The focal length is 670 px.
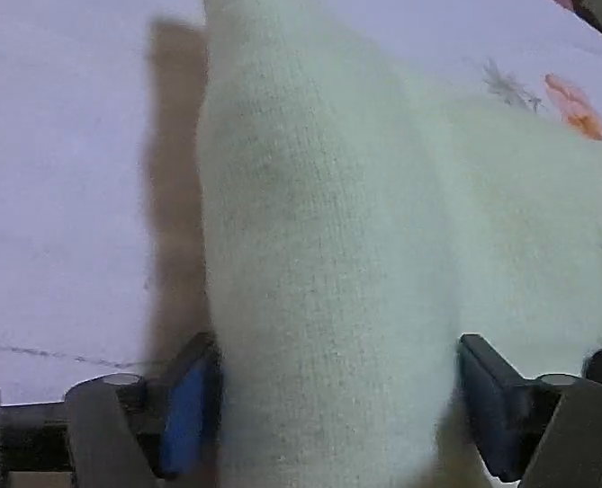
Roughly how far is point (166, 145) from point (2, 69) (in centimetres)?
5.2

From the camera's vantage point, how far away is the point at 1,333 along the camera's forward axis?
133 mm

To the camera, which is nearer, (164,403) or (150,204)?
(164,403)

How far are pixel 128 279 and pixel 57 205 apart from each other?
0.084 ft

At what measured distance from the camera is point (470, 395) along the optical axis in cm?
13.0

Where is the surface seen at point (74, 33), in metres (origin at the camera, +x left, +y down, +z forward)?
(0.070, -0.063, 0.192)

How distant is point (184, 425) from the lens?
10.7 cm

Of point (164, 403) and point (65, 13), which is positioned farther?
point (65, 13)

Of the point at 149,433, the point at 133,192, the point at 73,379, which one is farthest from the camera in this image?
the point at 133,192

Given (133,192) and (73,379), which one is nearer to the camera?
(73,379)

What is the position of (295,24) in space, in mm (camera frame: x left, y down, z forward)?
(2, -55, 164)

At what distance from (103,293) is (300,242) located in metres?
0.050

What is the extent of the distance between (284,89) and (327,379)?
6.4 centimetres

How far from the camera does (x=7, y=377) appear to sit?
0.129m

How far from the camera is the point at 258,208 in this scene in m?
0.139

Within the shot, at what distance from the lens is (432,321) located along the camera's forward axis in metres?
0.137

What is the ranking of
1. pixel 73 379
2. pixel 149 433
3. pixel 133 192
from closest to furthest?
pixel 149 433 < pixel 73 379 < pixel 133 192

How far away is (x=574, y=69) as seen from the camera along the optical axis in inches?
15.95

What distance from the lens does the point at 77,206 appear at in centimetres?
16.1

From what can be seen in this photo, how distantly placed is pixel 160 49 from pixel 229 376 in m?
0.123

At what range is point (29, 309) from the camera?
14.0 centimetres

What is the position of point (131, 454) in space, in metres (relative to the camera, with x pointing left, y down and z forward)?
(0.022, 0.028, 0.083)

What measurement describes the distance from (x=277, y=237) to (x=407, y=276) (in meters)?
0.028
